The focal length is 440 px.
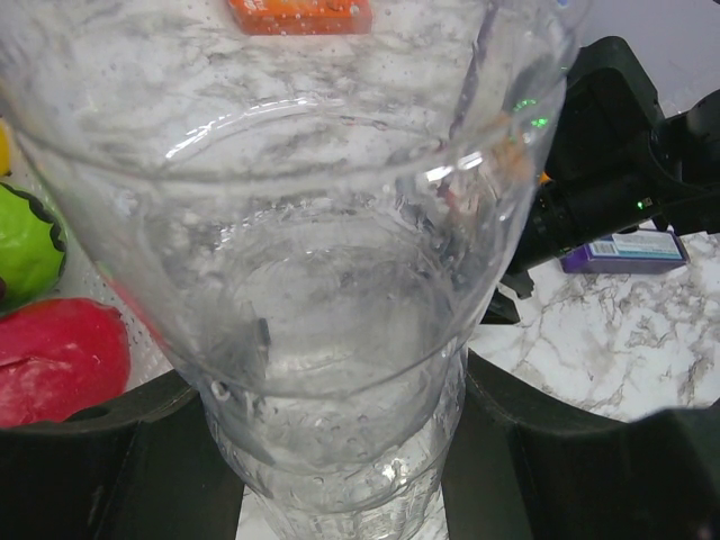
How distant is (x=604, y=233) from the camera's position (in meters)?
0.30

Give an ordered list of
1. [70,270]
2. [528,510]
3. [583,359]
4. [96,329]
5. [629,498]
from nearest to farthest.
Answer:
[629,498] < [528,510] < [96,329] < [70,270] < [583,359]

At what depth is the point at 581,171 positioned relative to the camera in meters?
0.28

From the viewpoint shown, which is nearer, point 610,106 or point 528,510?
point 528,510

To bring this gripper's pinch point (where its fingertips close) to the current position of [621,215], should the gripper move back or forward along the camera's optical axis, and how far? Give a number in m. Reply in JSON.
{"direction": "forward", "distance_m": 0.140}

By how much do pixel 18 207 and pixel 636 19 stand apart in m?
0.92

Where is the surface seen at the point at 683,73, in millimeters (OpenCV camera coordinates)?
(527, -332, 717)

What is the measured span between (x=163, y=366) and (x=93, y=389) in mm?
94

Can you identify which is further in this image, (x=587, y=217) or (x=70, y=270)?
(x=70, y=270)

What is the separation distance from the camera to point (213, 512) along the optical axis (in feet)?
0.32

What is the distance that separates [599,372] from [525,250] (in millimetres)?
254

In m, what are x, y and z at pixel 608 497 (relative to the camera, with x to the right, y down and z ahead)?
(0.025, 0.022, 0.044)

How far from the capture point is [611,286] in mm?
560

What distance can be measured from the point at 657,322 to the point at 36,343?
649mm

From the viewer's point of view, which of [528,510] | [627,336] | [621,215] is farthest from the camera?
[627,336]

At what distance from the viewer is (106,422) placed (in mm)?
68

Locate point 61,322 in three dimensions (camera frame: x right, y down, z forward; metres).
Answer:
(-0.165, 0.026, 0.239)

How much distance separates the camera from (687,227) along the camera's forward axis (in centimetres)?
26.7

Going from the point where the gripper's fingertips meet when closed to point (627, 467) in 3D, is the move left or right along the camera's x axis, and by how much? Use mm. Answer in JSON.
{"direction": "right", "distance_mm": 31}

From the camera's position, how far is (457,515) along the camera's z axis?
100mm

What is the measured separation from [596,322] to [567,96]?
349mm

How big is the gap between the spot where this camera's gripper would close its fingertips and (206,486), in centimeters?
6.8

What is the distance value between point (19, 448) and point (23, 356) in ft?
0.72

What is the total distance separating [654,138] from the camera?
0.25 m

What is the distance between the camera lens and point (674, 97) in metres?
0.74

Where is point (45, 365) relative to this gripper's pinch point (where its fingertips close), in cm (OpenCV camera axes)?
(-15.5, 2.7, 7.2)
